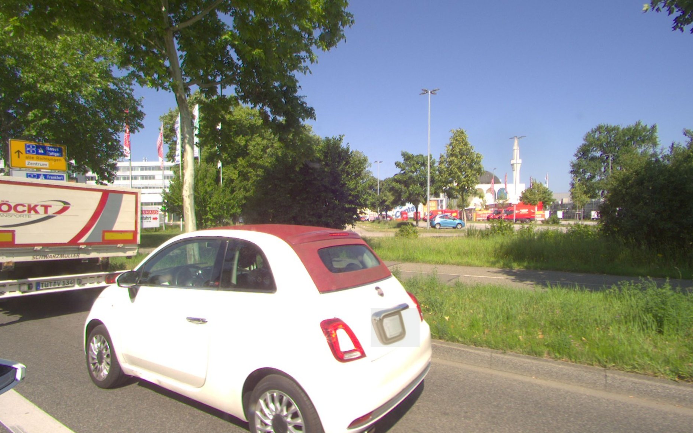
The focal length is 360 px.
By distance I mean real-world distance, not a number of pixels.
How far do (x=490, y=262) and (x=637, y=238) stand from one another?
4.08m

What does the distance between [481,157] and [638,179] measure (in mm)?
10410

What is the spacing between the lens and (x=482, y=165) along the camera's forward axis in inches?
853

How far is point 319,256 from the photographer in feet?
8.42

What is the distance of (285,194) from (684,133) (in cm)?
2926

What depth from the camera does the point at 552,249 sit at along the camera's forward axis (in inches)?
471

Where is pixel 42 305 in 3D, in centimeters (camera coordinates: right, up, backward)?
(-587, -164, -701)

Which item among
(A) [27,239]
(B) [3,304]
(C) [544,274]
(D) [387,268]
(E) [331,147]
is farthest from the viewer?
(E) [331,147]

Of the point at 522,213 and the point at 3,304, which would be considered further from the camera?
the point at 522,213

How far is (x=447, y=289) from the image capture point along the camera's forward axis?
767 centimetres

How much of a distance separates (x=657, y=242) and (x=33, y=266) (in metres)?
16.3

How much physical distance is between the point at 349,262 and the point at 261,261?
0.67m

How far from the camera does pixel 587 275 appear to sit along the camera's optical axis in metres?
9.78

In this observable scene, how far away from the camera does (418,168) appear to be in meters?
36.8

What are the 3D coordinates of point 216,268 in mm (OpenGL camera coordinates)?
(-1079, -412, -3025)

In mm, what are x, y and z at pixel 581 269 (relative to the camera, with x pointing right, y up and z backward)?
(6598, -1424, -10159)

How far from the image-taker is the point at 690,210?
10.1 m

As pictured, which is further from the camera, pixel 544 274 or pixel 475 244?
pixel 475 244

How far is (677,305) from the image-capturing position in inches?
162

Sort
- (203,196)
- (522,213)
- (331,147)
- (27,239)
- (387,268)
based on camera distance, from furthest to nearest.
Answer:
(522,213), (203,196), (331,147), (27,239), (387,268)

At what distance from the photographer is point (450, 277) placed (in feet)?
31.8

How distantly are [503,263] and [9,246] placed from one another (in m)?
11.6

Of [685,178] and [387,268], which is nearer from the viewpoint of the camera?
[387,268]
